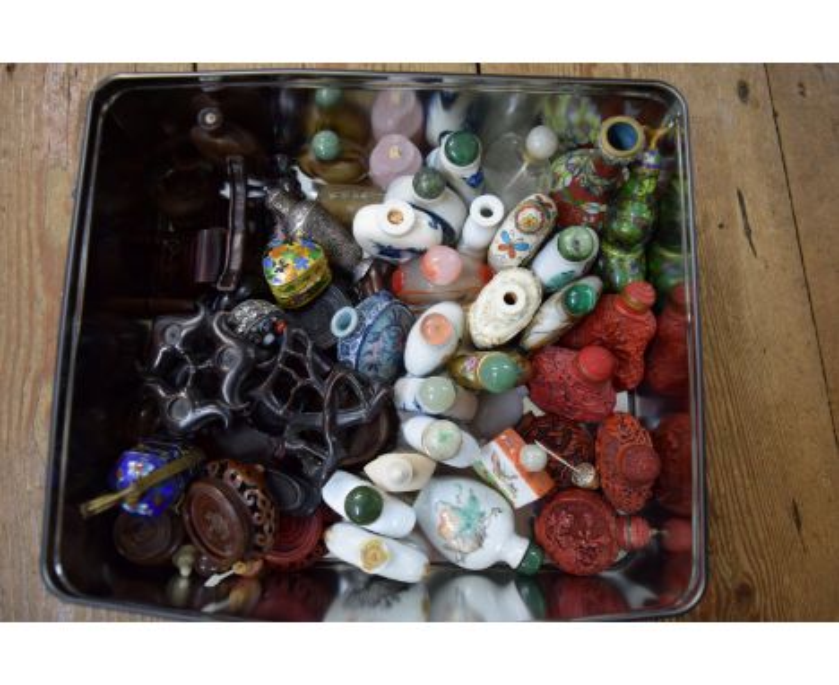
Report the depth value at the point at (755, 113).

612 mm.

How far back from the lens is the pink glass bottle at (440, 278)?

507 mm.

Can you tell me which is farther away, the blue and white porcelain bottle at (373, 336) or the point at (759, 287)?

The point at (759, 287).

